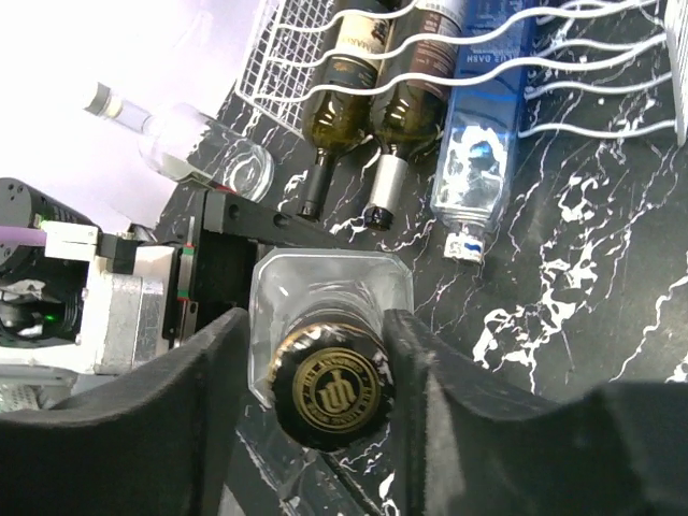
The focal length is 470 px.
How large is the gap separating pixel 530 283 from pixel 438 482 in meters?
0.354

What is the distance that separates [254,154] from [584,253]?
16.52 inches

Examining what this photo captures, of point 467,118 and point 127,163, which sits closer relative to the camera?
point 467,118

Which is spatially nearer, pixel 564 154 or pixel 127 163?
pixel 564 154

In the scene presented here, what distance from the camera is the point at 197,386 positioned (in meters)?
0.090

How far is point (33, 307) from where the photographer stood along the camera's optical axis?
29.4 cm

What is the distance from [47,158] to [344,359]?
0.726 meters

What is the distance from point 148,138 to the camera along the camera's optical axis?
1.749 feet

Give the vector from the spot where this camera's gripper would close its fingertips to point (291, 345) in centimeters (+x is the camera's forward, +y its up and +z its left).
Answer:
(-3.3, -0.3, 0.4)

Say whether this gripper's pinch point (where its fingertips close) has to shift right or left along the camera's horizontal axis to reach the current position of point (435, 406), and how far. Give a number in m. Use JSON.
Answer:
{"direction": "right", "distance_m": 0.024}

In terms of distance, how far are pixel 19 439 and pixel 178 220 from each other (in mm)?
759

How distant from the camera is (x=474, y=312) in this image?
42.0 centimetres

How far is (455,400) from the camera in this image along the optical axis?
0.074 m

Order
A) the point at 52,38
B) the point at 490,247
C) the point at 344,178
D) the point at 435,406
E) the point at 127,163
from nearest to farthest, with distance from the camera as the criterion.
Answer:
the point at 435,406, the point at 490,247, the point at 344,178, the point at 52,38, the point at 127,163

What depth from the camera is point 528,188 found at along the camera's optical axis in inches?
16.58

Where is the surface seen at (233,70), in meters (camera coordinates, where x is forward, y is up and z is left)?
(0.783, 0.315, 0.185)

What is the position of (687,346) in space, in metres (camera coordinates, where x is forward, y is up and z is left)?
(0.323, -0.062, -0.240)

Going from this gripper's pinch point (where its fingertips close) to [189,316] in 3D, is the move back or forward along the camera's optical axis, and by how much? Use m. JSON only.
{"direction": "forward", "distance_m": 0.103}

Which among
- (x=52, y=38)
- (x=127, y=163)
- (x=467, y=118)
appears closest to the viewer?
(x=467, y=118)

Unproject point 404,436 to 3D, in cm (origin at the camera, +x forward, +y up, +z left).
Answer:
(10.3, -4.0, -1.4)

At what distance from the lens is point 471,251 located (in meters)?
0.381

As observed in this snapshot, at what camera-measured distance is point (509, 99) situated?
380 mm

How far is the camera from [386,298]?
0.178 meters

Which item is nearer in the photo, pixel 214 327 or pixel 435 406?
pixel 435 406

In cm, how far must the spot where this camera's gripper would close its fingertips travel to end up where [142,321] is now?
9.2

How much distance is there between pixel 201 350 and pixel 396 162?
14.73 inches

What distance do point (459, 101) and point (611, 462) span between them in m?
0.398
